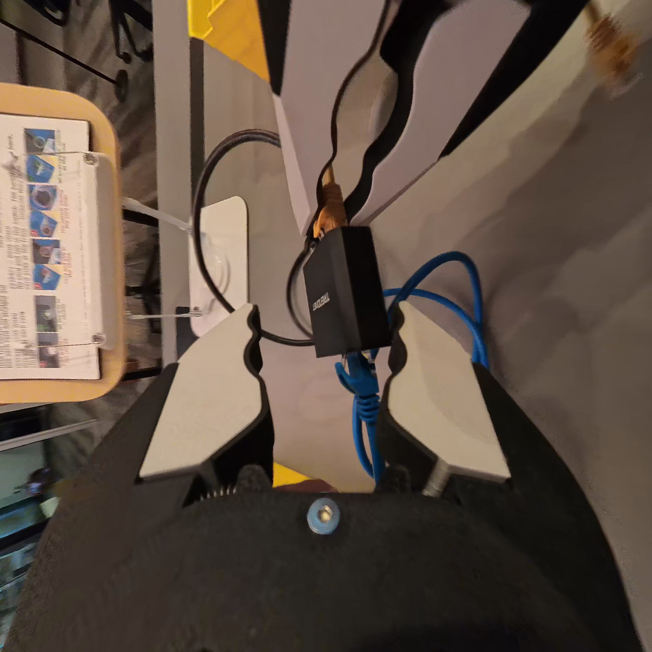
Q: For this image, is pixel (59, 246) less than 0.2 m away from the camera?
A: no
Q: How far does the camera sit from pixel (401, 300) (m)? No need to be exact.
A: around 0.18 m
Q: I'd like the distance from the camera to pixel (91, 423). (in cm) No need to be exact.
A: around 330 cm
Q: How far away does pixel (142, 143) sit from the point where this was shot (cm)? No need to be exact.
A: around 223 cm
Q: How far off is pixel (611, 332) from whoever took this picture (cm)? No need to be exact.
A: around 19 cm
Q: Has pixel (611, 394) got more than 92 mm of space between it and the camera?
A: yes
